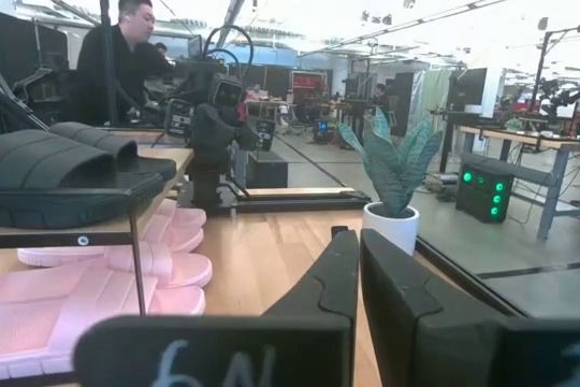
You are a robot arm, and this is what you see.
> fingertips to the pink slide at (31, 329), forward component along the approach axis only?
Roughly 17.0 cm.
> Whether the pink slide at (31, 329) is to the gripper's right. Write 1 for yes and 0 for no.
0
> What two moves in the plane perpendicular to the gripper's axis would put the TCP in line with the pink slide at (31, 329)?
29.0 cm left, then 18.8 cm down.
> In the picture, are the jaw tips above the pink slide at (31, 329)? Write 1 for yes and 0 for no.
1.
